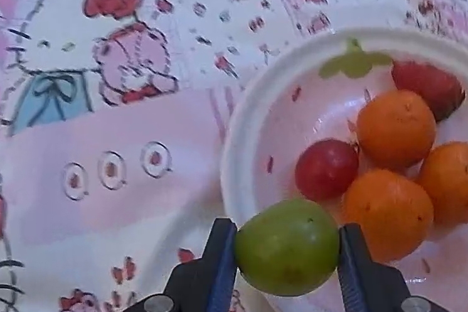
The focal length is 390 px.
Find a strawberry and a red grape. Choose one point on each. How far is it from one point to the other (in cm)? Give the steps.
Strawberry: pixel (438, 87), depth: about 20.9 cm
Red grape: pixel (326, 169), depth: about 17.9 cm
Offset in the image plane: about 8.1 cm
Depth offset = 20.9 - 17.9 = 3.0 cm
Straight-line distance = sqrt(offset in the image plane^2 + depth offset^2) = sqrt(8.1^2 + 3.0^2) = 8.6 cm
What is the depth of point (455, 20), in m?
0.236
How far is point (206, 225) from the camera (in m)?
0.175
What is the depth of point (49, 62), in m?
0.194
